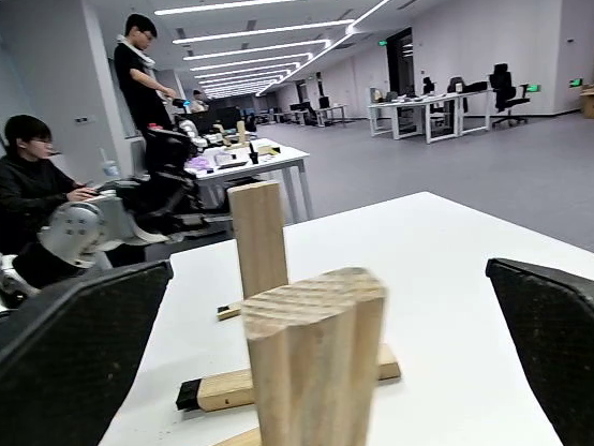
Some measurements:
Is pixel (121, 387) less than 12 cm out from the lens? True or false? True.
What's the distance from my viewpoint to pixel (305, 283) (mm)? Looks like 133 mm.
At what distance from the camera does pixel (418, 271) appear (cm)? I'd say 51.9 cm.
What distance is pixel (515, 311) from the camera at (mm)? Depth: 79 mm.
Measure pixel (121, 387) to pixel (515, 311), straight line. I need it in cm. ~9.8 cm
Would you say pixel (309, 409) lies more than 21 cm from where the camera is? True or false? False.
